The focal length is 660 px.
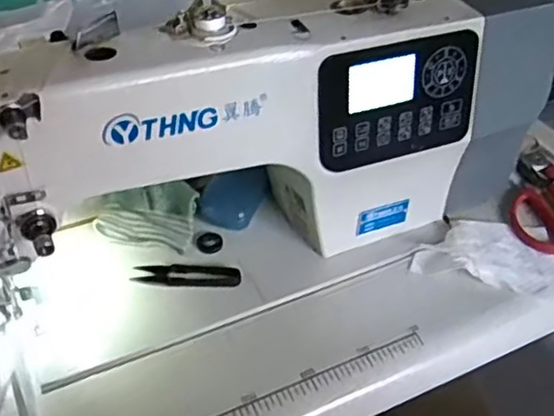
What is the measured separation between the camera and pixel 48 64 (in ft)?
1.475

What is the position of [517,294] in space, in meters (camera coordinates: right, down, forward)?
(0.221, 0.079, 0.602)

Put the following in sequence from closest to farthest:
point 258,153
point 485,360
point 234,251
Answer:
1. point 258,153
2. point 485,360
3. point 234,251

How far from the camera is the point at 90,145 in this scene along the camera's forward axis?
464mm

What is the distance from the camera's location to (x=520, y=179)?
0.726 m

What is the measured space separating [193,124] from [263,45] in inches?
3.14

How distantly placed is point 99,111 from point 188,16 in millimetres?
103

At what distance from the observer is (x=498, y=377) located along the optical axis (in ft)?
3.025

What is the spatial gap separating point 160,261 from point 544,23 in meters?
0.426

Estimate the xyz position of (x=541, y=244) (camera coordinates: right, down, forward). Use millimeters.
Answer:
(264, 36, 653)

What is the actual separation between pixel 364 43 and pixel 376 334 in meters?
0.257

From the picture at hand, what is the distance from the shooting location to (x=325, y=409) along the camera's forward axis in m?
0.525

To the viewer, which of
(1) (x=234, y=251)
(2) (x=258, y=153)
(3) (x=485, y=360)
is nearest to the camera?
(2) (x=258, y=153)

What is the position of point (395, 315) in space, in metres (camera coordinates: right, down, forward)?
(0.109, 0.098, 0.605)

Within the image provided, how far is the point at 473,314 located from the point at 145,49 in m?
0.373

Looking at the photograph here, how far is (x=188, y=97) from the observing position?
0.475 m

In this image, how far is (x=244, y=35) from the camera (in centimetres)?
49.9

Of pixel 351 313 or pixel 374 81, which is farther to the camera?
pixel 351 313

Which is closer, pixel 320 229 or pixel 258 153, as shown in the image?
pixel 258 153

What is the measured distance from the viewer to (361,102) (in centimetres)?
52.8

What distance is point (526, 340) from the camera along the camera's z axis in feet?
1.967

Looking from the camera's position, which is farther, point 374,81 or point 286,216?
point 286,216

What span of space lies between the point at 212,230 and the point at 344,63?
0.234 meters
